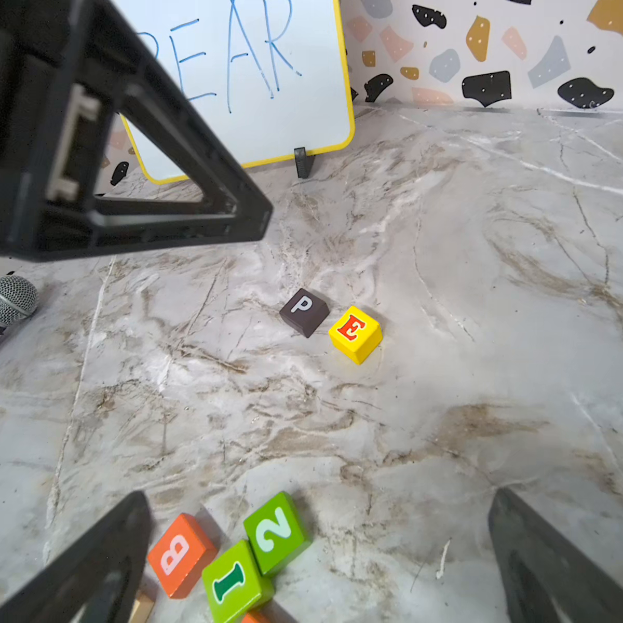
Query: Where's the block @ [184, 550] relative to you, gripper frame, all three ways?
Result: 83 millimeters left, 126 millimeters down, 64 millimeters forward.
